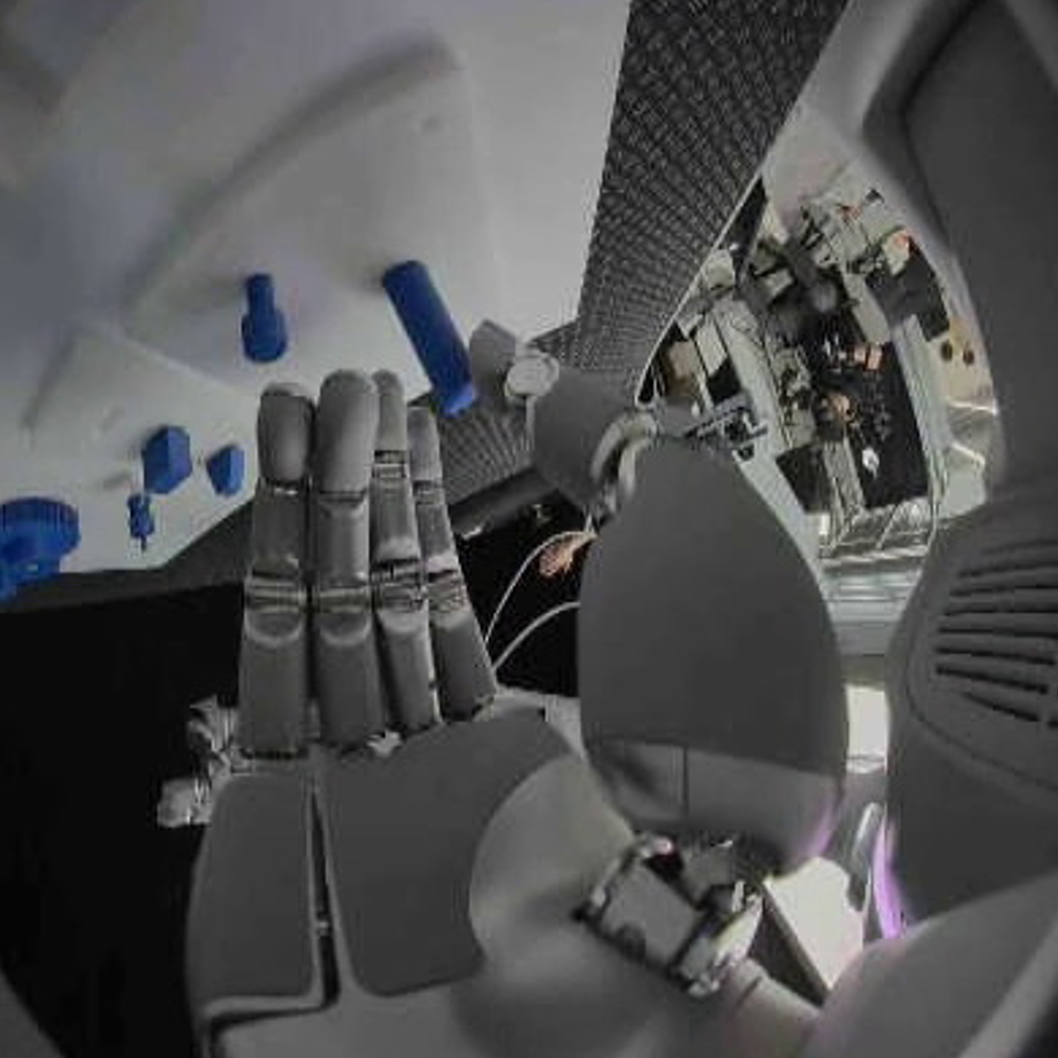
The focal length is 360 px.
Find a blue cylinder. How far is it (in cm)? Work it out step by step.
Location: (408, 286)
Edge pixels: (399, 263), (466, 405)
Span in pixels = √((466 − 399)² + (405 − 263)²) = 157 px
True span ≈ 4.8 cm
Depth = focal length × true span ÷ span in pixels = 360 × 4.8 ÷ 157 = 11.0 cm
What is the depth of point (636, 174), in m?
0.126
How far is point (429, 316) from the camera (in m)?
0.108
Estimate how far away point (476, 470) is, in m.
0.499
